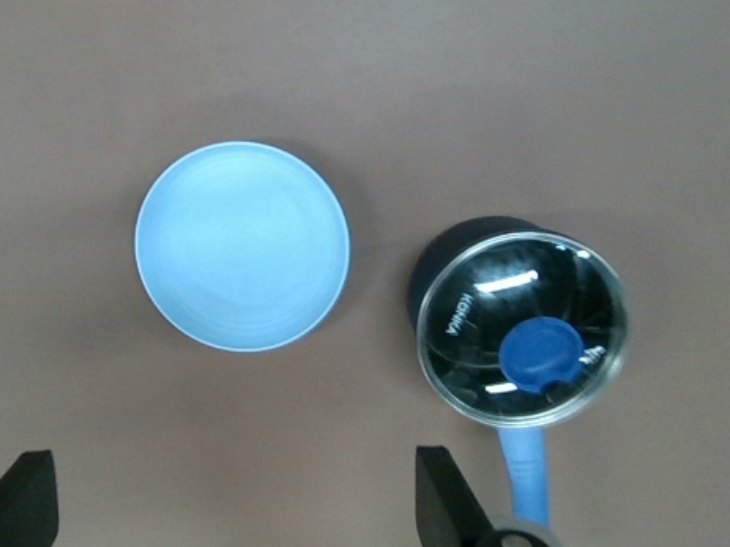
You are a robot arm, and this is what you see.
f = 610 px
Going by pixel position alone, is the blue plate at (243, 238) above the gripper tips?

yes

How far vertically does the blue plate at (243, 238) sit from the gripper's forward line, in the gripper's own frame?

up: 9 millimeters

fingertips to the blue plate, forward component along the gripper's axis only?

424 millimeters

